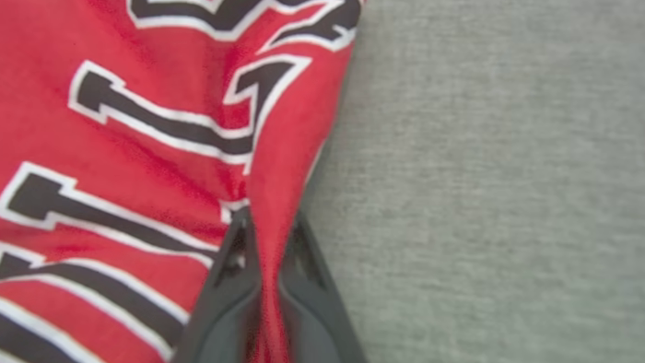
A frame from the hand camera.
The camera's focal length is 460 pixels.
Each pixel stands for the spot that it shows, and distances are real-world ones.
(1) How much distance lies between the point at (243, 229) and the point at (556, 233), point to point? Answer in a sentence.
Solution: The point at (556, 233) lies at a distance from the point at (243, 229) of about 62 mm.
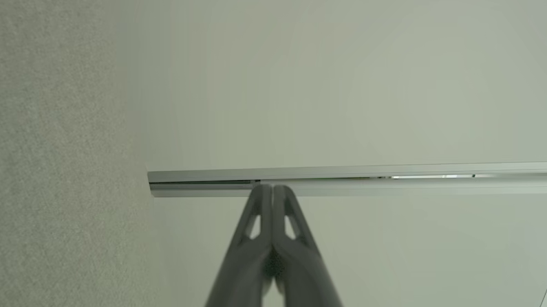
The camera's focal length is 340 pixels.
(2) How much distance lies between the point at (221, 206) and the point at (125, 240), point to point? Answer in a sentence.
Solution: The point at (125, 240) lies at a distance from the point at (221, 206) of about 454 mm.
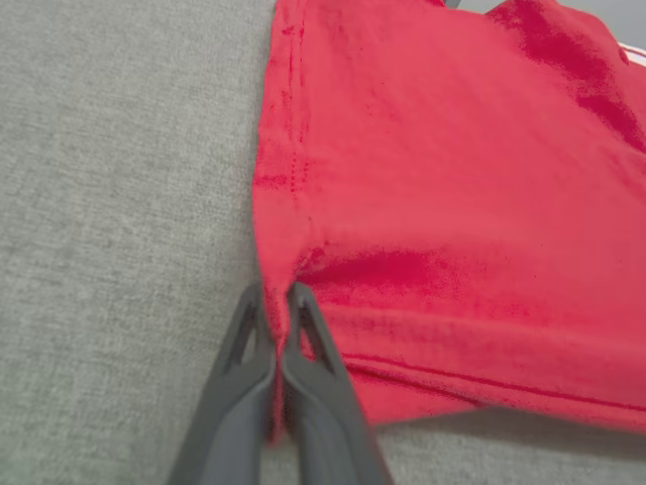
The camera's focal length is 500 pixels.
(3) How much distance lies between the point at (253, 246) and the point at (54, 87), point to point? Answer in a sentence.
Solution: The point at (54, 87) lies at a distance from the point at (253, 246) of about 92 mm.
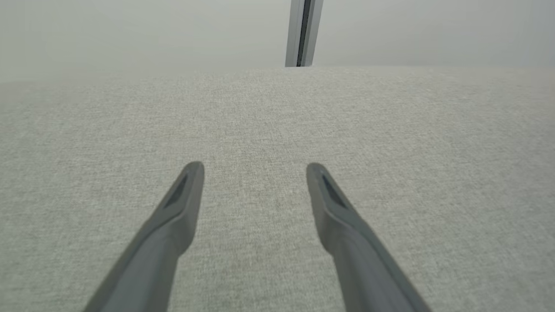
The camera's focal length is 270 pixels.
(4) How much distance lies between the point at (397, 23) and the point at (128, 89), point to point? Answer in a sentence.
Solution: The point at (128, 89) lies at a distance from the point at (397, 23) of about 636 mm.
